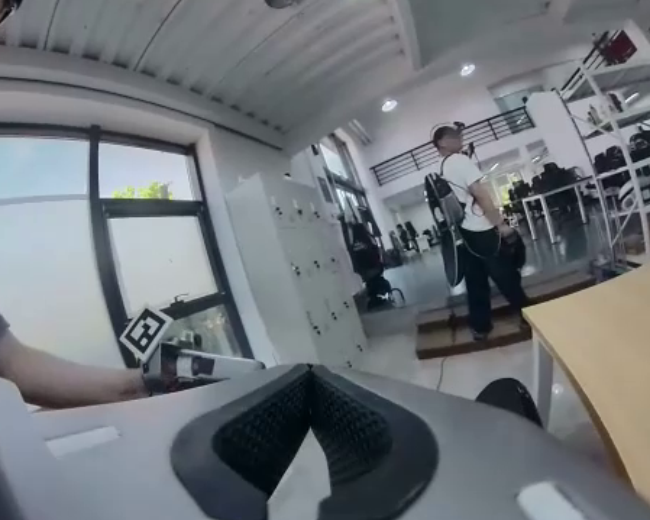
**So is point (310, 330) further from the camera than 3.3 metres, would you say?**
no

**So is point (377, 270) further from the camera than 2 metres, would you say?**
yes

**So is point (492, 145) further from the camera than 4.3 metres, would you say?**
yes

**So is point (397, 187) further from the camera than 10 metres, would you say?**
no

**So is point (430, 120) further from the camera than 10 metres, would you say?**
no

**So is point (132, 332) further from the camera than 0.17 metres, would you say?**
yes

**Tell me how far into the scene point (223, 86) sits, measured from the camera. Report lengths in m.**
1.56

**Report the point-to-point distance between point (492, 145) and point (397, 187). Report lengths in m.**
3.53

